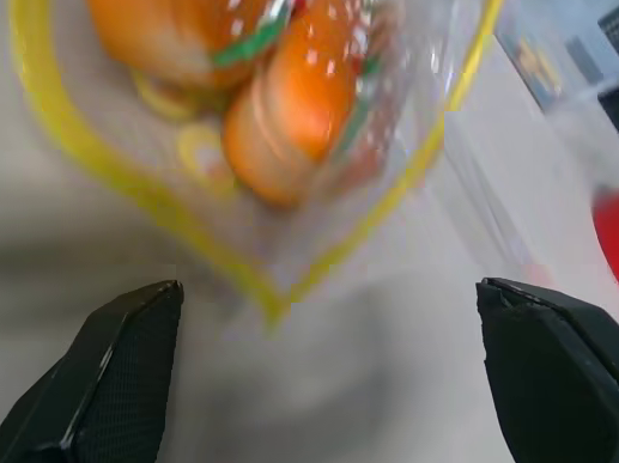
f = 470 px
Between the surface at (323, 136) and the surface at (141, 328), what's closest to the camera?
The surface at (141, 328) is closer to the camera.
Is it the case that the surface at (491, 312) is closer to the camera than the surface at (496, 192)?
Yes
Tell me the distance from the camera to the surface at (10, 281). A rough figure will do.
Roughly 3 inches.
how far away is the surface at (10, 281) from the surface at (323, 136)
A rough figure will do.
Estimated: 3 inches.
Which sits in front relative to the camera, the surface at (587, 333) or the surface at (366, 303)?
the surface at (587, 333)
